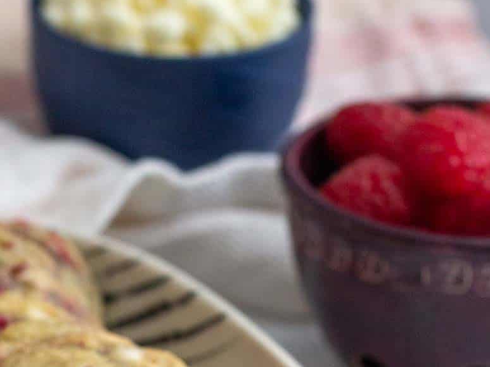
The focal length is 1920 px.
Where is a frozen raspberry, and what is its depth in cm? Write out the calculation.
Position in the image: (372, 190)
Edges: (329, 176), (412, 203)
Apparent size = sqrt((412 - 329)^2 + (203 - 176)^2) = 87 px
Physical size ≈ 2.4 cm
Distance from the camera = focal length * physical size / apparent size = 1920 * 2.4 / 87 = 53.0 cm
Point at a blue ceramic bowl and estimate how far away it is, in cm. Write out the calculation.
Position in the image: (170, 91)
Edges: (35, 82), (298, 100)
Apparent size = sqrt((298 - 35)^2 + (100 - 82)^2) = 264 px
Physical size ≈ 9.1 cm
Distance from the camera = focal length * physical size / apparent size = 1920 * 9.1 / 264 = 66.2 cm
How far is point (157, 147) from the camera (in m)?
0.674
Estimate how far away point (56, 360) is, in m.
0.490
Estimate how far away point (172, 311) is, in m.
0.567
